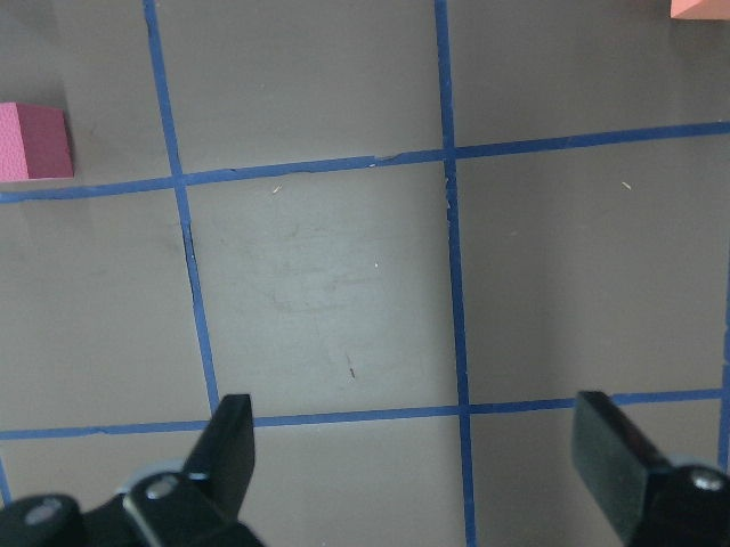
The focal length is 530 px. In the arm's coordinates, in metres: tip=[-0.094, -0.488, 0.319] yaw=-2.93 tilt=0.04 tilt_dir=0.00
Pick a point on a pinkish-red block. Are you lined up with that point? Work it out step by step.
Pinkish-red block: pixel (34, 141)
Going straight down, the gripper lands at: (410, 243)
Offset right in the picture ≈ -0.305 m
Offset up in the picture ≈ 0.092 m
Picture right, in the arm's axes = (cos(yaw), sin(yaw)) = (cos(-2.93), sin(-2.93)) = (-0.978, -0.210)
Picture up, in the arm's axes = (-sin(yaw), cos(yaw)) = (0.210, -0.978)
Move = offset right × picture right + offset up × picture up = -0.305 × (-0.978, -0.210) + 0.092 × (0.210, -0.978) = (0.318, -0.026) m
Goal = tip + move = (-0.094, -0.488) + (0.318, -0.026) = (0.224, -0.514) m
Distance to move = √(0.318² + (-0.026)²) = 0.319 m
Lined up (within 0.02 m)? 0.319 ≥ 0.02, so no
